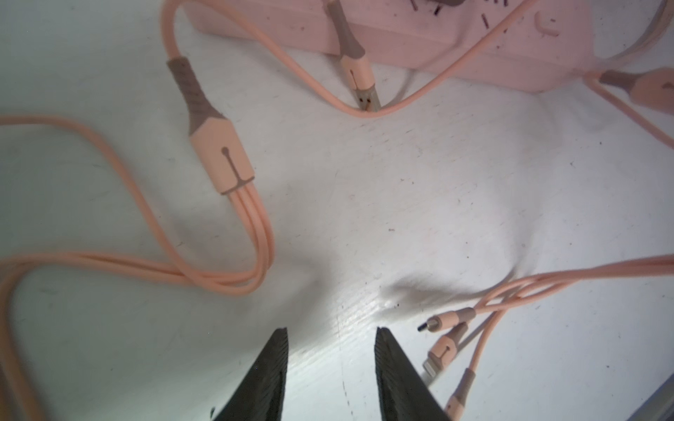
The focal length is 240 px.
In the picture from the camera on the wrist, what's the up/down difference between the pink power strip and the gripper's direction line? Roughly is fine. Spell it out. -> Ten centimetres up
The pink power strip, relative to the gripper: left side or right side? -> Right
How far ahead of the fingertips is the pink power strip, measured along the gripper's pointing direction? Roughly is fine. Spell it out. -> Nine centimetres
